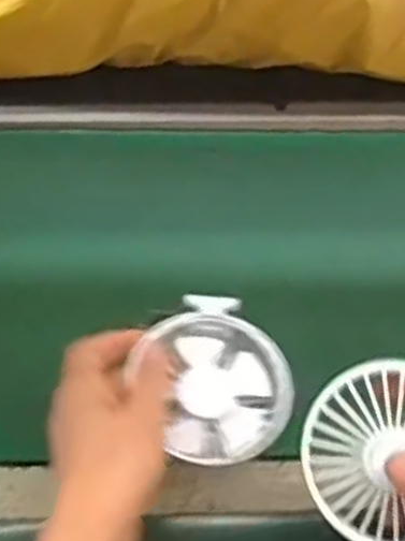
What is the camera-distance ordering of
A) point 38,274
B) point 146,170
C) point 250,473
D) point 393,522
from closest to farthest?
point 393,522
point 250,473
point 38,274
point 146,170

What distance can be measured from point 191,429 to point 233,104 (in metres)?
0.453

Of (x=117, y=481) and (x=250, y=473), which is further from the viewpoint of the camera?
(x=250, y=473)

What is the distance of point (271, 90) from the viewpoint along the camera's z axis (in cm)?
87.9

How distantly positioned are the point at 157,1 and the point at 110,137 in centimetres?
13.8

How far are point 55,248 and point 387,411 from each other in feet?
1.242

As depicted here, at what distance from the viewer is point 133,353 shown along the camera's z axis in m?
0.490

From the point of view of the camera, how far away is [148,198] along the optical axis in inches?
29.72

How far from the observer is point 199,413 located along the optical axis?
1.590ft

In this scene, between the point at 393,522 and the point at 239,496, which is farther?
the point at 239,496

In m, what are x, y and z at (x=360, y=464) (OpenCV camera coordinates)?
(0.075, 0.092, 0.405)

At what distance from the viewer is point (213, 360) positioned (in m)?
0.500

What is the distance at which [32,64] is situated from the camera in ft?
2.745

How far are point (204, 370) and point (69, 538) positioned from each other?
13.4 centimetres

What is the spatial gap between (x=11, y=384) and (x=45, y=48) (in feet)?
1.212

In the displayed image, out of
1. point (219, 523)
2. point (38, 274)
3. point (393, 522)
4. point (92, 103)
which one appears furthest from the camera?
point (92, 103)

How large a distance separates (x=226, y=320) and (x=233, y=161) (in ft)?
1.022

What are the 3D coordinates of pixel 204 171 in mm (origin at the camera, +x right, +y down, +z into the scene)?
(2, -92, 777)

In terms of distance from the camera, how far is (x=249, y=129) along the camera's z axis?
0.821 m

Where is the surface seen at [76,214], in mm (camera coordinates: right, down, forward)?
(-109, -49, 735)

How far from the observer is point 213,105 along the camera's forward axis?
857mm

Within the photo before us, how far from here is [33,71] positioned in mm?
840

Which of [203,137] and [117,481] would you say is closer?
[117,481]
